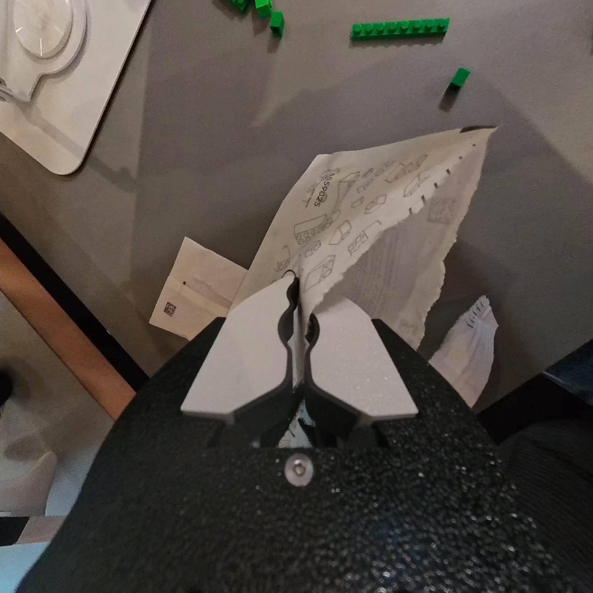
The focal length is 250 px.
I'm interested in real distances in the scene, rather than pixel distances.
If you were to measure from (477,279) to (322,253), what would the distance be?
0.145 meters

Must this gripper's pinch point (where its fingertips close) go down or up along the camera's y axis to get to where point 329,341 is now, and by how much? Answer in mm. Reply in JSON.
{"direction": "down", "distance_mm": 25}

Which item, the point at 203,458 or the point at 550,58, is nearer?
the point at 203,458

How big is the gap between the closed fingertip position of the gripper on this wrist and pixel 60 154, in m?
0.283

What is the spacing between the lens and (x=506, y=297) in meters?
0.184

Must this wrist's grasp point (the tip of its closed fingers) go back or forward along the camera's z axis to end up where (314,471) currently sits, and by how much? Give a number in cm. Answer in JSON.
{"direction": "back", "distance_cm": 9.4}

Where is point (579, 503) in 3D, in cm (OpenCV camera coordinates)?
(20.1, 14.7, 17.7)

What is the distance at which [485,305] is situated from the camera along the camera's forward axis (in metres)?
0.187

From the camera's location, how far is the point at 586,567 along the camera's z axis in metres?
0.162

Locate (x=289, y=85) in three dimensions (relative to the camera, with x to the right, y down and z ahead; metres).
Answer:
(-0.006, -0.167, 0.197)

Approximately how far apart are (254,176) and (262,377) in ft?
0.620

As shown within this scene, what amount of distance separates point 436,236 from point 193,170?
0.208 m

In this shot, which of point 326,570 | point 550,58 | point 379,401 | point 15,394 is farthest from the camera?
point 15,394

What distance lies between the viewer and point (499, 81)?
0.169m

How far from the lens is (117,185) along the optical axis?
0.239m

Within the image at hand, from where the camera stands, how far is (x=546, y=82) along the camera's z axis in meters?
0.164

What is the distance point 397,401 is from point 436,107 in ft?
0.691

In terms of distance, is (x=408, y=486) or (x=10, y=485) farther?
(x=10, y=485)

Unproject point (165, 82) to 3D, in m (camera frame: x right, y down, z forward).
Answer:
(-0.114, -0.186, 0.217)

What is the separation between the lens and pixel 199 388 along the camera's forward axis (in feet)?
0.228

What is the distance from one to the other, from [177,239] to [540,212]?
11.35 inches

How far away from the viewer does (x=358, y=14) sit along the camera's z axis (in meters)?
0.181

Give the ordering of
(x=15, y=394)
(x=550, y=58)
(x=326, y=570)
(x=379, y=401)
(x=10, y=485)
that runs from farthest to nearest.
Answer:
(x=15, y=394) → (x=10, y=485) → (x=550, y=58) → (x=379, y=401) → (x=326, y=570)

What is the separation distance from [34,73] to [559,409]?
552mm

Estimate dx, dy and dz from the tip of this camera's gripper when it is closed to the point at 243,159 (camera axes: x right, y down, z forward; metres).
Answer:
(-0.046, -0.107, 0.068)

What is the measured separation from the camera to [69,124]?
0.237 metres

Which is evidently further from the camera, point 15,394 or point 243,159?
point 15,394
